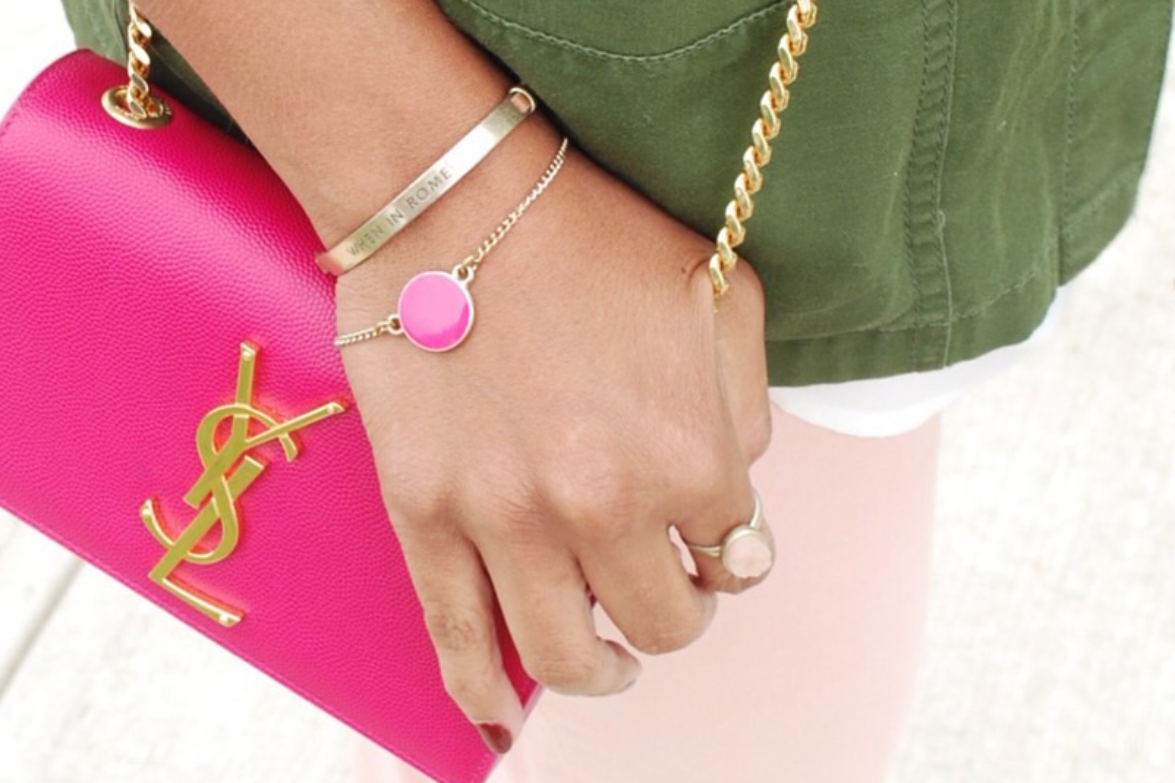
[request] I need to know: is the gold chain bracelet located at [449, 288] over 0.3m from the camera?
[reply] yes
[request] distance camera the jacket pocket located at [705, 37]
[reply] 0.736m
[request] What's the distance from my viewpoint to the spot at pixel [516, 273]?
[reply] 0.740m
[request] What's the 3D distance the gold chain bracelet located at [449, 288] to the pink leather handbag located at [179, 398]?
[reply] 0.138m
[request] Could you estimate how far the pink leather handbag located at [179, 398] is from the camera?
[reply] 0.849m
[request] please estimate depth for the spot at pixel [257, 461]
[reply] 0.839m
[request] The spot at pixel [859, 283] is how far from the camera?
[reply] 0.796m
